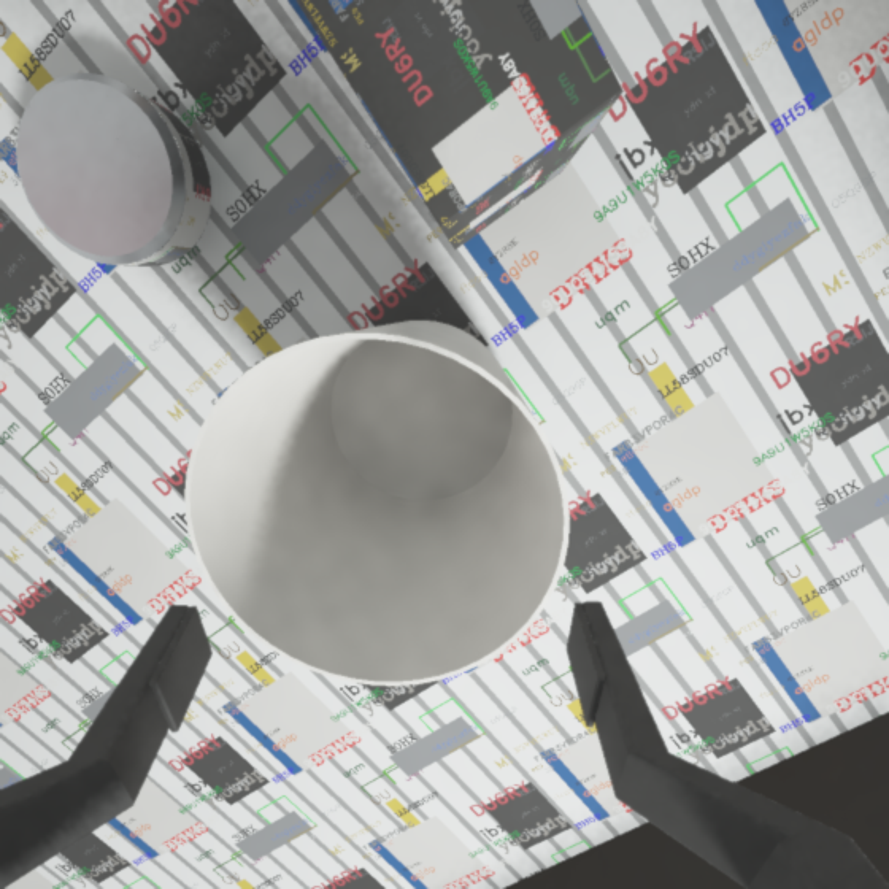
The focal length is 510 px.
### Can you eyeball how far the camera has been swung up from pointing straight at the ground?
~18 deg

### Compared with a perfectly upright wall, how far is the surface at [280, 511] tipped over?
~3 deg

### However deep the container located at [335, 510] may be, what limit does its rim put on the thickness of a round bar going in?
~12.3cm

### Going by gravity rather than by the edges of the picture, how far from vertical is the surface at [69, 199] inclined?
~90 deg

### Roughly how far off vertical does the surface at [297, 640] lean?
~2 deg

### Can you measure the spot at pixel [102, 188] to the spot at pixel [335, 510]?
~19.6cm

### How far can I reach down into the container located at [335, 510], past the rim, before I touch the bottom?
~14.8cm

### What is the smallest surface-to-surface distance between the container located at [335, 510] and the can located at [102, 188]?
~10.0cm

